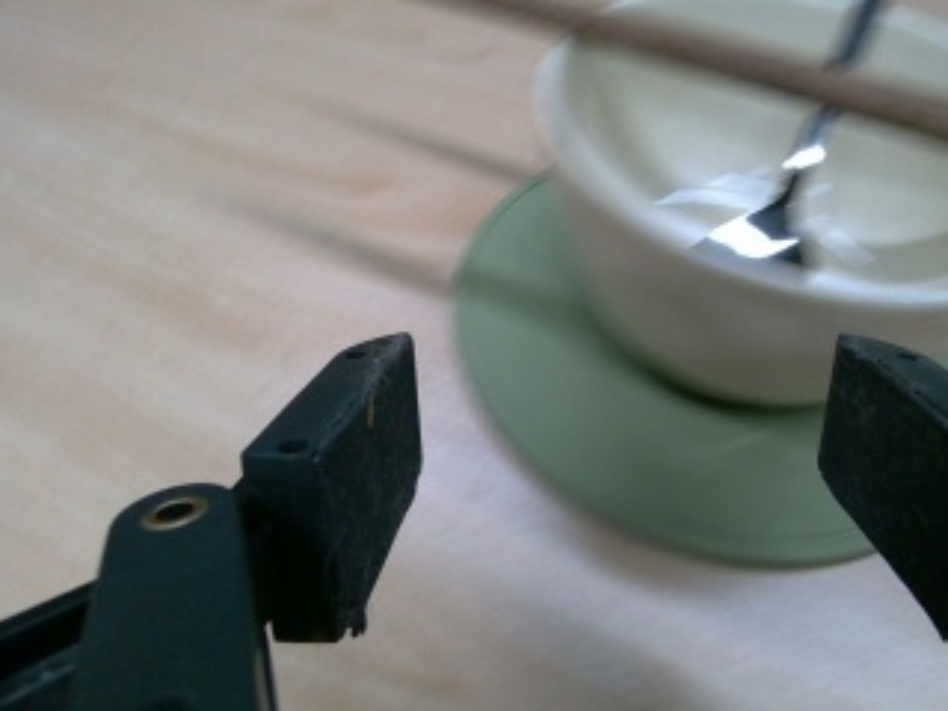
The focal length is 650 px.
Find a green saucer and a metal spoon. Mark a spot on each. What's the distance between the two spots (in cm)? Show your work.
Green saucer: at (691, 466), depth ≈ 15.8 cm
Metal spoon: at (759, 235), depth ≈ 16.9 cm
Gap across the image ≈ 6.2 cm
Depth gap = 16.9 − 15.8 = 1.1 cm
Total distance = √(gap across the image² + depth gap²) = √(6.2² + 1.1²) = 6.3 cm
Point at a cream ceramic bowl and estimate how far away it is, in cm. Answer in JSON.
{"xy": [659, 125], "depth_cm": 18.9}
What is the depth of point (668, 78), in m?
0.183
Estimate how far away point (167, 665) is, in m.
0.047
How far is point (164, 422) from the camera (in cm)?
16.1
